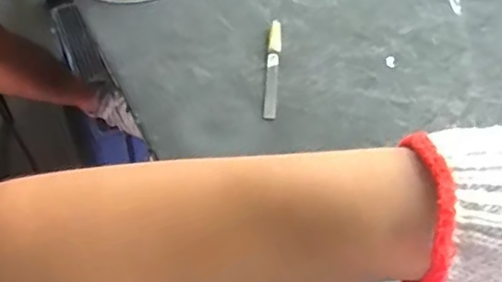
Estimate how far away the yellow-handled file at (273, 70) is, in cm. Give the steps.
Opposite edges: (276, 20), (268, 121)
Real size ≈ 9.4 cm
Apparent size = √((276 - 268)² + (121 - 20)²) = 101 px
Focal length ≈ 600 px
Distance from the camera = focal length · real size / apparent size = 600 · 9.4 / 101 = 55.8 cm
